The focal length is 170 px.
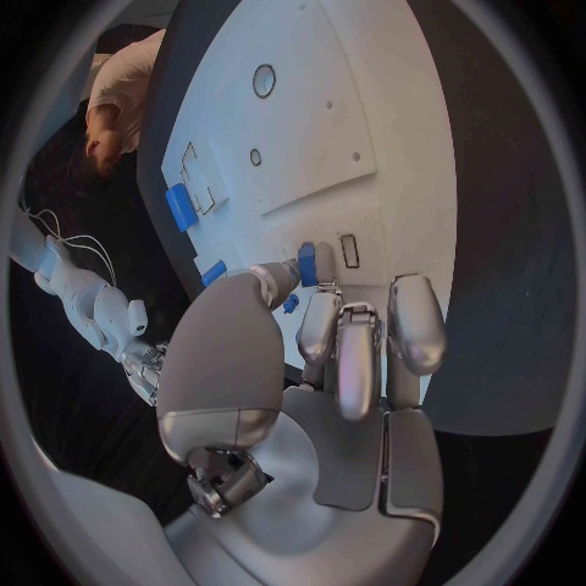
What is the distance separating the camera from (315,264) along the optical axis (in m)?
0.13

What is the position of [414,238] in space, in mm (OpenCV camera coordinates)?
(86, -32, 100)

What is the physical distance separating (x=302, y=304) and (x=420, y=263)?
0.442 feet

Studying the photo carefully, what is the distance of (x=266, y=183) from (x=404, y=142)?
111 mm

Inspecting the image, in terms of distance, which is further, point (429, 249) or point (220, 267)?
point (220, 267)

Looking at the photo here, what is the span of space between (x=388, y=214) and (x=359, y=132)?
4.9 centimetres

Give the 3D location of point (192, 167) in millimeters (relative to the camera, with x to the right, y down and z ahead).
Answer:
(-127, -125, 164)

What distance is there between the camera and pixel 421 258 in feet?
0.34

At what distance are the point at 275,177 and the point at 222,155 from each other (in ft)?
0.26

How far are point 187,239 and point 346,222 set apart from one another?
1.142 feet

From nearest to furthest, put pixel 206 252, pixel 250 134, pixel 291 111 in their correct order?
pixel 291 111 < pixel 250 134 < pixel 206 252

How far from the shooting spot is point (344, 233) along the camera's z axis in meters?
0.12

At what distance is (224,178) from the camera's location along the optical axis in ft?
0.55

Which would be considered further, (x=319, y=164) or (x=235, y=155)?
(x=235, y=155)

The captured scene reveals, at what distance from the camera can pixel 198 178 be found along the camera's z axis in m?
0.17

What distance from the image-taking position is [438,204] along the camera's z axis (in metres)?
0.08

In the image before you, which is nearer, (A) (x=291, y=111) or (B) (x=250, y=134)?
(A) (x=291, y=111)

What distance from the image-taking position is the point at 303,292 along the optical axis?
19.5 cm

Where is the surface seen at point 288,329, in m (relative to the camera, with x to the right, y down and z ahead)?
(-0.009, 0.042, 0.250)

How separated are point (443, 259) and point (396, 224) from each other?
43 millimetres

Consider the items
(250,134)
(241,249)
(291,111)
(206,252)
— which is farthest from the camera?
(206,252)

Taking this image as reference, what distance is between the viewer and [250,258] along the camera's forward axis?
212mm

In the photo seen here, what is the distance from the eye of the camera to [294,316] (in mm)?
227
